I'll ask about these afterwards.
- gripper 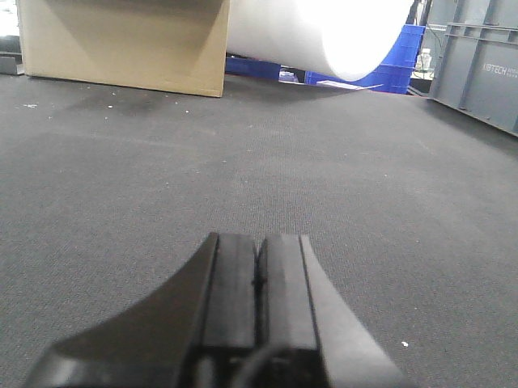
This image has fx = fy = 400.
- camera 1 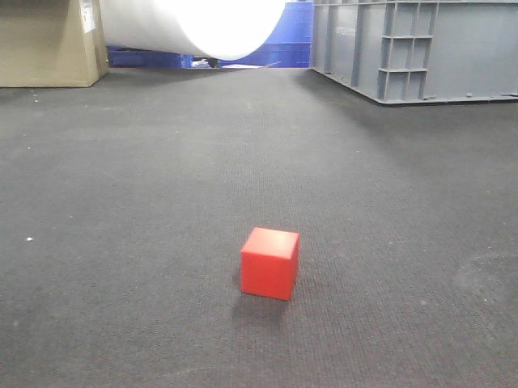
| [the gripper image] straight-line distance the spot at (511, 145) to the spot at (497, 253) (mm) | 522 |
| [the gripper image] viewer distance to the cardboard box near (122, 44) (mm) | 910 |
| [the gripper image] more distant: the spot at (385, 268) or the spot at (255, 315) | spot at (385, 268) |
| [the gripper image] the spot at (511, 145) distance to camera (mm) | 836 |
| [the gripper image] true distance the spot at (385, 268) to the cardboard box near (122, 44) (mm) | 777 |
